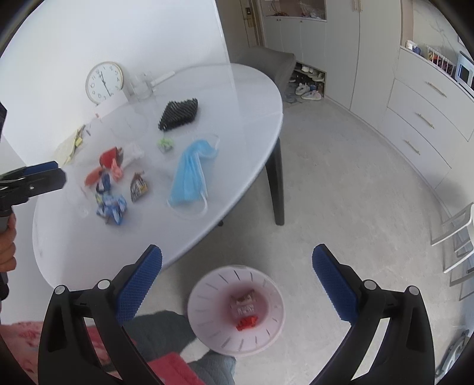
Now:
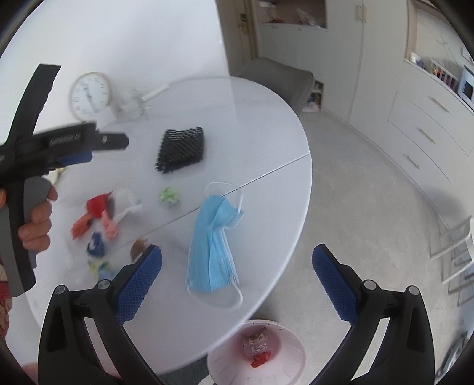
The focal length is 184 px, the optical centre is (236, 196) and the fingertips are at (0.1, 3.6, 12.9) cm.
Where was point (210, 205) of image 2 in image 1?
[193, 144]
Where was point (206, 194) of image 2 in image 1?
[192, 140]
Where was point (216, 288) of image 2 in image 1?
[189, 199]
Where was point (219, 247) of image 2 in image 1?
[194, 168]
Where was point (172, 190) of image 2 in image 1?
[168, 139]
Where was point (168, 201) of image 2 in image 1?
[164, 145]
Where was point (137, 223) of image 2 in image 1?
[140, 165]
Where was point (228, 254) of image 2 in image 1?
[201, 174]
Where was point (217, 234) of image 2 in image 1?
[193, 160]
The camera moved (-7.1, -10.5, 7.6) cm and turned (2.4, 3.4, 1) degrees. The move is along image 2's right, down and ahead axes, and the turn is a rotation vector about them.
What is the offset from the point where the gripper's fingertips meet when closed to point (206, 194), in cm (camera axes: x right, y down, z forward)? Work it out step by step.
In image 1: (192, 140)
Lens distortion: small
Without the rotation = (192, 140) rotated by (-2.4, -3.4, -1) degrees = (180, 148)
Parallax in y = 148 - 194 = -46 px
Pixels from centre = 148 - 196 = -48 px
Depth = (focal length · move down - pixels from centre · move ahead) / parallax = (184 · (-10.5) - (-48) · 7.6) / (-46) = (-1932 - (-364.8)) / (-46) = -1567.2 / (-46) = 34.1 cm
Right of the camera ≈ -5.7 cm
Down from the camera ≈ -0.3 cm
Offset = (right, down, depth) - fingertips = (-5.7, -0.3, 34.1) - (0.1, 3.6, 12.9) = (-5.8, -3.9, 21.2) cm
Between the fingers? no
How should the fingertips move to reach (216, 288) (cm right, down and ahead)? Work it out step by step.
In image 1: (189, 199)
Lens distortion: too large to triangulate
Depth by eye ≈ 22.5 cm
Right of the camera ≈ -2.7 cm
Down from the camera ≈ 12.5 cm
Offset = (right, down, depth) - fingertips = (-2.7, 12.5, 22.5) - (0.1, 3.6, 12.9) = (-2.8, 8.9, 9.6) cm
Between the fingers? no
